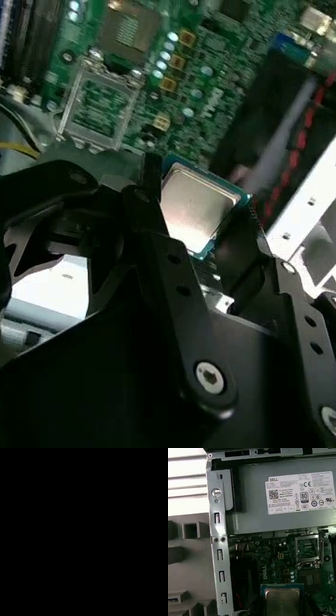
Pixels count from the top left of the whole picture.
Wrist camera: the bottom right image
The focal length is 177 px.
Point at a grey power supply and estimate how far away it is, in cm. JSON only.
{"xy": [286, 498], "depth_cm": 19.8}
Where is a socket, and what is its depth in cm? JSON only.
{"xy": [308, 549], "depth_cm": 33.9}
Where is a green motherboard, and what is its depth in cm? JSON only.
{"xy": [277, 556], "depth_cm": 33.7}
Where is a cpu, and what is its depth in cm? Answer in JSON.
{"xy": [282, 605], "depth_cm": 14.5}
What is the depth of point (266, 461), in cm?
19.6
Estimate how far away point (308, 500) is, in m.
0.199
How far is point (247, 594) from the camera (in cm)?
19.3
